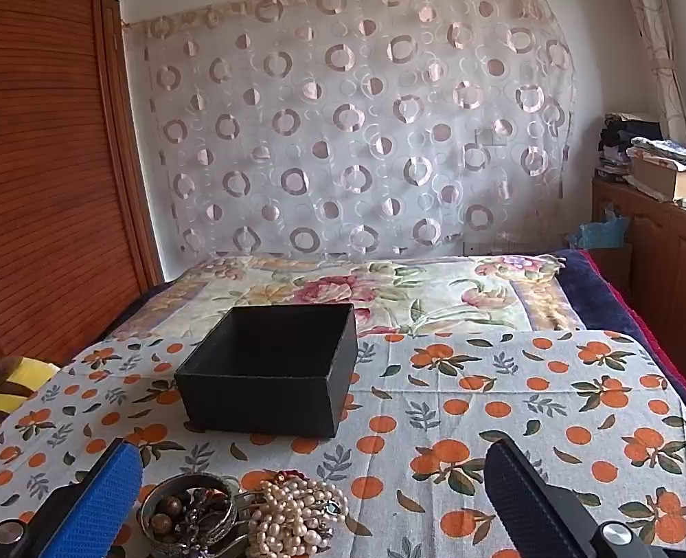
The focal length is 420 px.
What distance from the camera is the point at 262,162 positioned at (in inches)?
85.59

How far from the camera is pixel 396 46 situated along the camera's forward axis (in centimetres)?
189.0

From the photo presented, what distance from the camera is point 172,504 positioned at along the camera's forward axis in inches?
8.59

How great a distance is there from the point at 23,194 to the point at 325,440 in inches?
41.13

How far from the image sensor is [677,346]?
1.242 meters

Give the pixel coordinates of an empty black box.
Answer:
(273, 370)

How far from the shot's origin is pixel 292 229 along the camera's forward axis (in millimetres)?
2285

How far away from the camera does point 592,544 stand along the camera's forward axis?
0.059 m

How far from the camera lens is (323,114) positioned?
205.8 cm

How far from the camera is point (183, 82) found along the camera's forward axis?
6.729 ft

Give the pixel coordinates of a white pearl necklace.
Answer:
(290,526)

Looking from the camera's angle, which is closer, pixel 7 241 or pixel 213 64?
pixel 7 241

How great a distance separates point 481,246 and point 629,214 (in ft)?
2.711

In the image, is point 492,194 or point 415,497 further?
point 492,194

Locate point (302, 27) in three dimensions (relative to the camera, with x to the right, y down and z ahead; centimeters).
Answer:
(-18.3, -130.5, 190.4)

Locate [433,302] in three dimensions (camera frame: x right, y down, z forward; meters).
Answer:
(0.255, 0.062, 1.171)

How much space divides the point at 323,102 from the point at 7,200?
1.592 metres

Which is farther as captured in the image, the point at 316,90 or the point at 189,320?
the point at 316,90

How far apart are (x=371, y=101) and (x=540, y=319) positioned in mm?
1450
